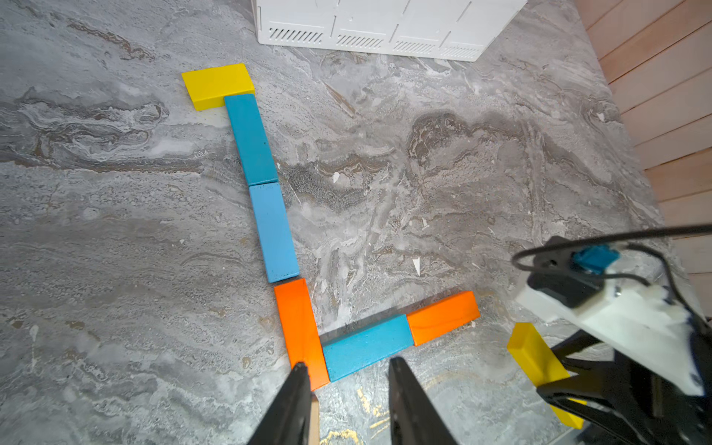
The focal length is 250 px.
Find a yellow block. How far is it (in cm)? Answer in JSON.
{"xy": [211, 84], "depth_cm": 24.0}
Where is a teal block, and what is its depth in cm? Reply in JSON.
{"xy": [243, 112], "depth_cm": 24.4}
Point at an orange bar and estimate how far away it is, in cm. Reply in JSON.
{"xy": [441, 317], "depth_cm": 26.3}
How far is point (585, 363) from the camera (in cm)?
20.7
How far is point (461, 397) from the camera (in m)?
0.27
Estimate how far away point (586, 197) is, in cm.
40.0
